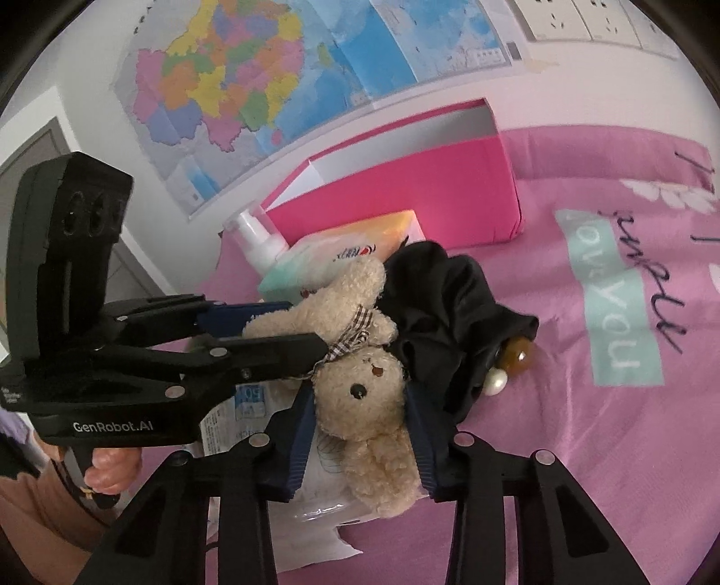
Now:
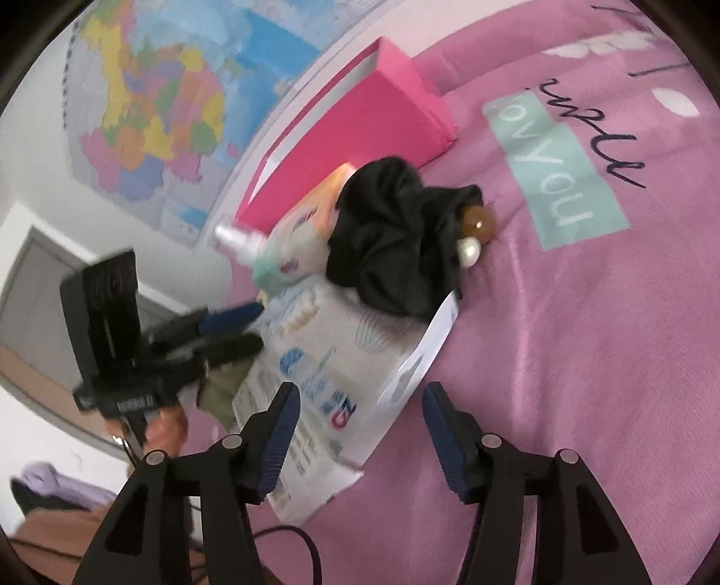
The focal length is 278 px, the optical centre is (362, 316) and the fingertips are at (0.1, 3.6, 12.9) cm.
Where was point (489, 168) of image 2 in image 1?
[562, 284]
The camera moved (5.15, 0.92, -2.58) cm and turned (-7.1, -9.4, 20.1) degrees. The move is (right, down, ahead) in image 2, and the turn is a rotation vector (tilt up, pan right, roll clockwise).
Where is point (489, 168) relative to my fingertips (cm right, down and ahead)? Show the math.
Same point in image 1: (562, 284)
Lens distortion: too large to triangulate
Depth ≈ 14.1 cm
Right of the camera ≈ 7.9 cm
Down from the camera ≈ -9.2 cm
From the fingertips = (right, down, depth) − fingertips = (7.9, -9.2, 14.1) − (0.1, 3.6, 12.9) = (7.8, -12.8, 1.2) cm
Would closing now pinch that exact spot? no
